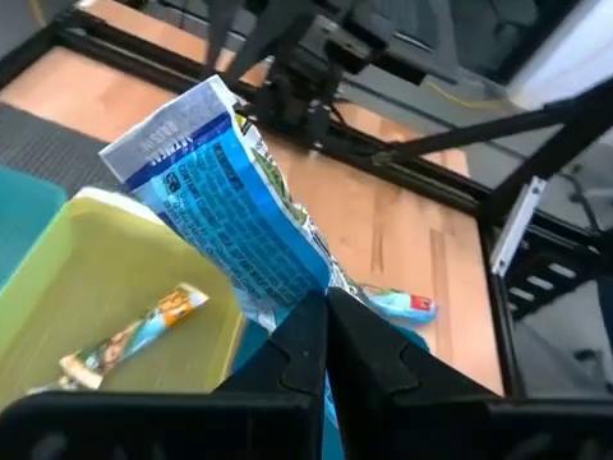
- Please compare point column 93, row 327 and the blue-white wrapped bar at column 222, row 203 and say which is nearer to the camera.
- the blue-white wrapped bar at column 222, row 203
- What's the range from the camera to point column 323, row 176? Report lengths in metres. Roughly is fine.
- 0.64 meters
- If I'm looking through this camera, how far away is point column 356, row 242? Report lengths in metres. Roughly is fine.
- 0.58 meters
